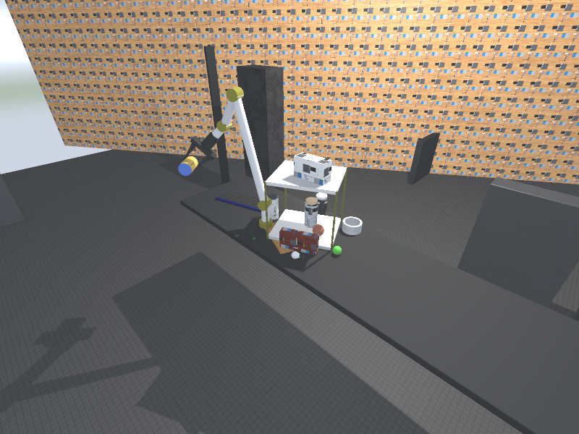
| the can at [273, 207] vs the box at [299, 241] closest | box |
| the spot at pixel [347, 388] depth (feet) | 5 |
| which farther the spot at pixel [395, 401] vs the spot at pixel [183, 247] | spot at pixel [183, 247] |
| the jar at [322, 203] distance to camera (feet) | 5 |
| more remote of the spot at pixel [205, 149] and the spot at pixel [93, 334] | spot at pixel [93, 334] |
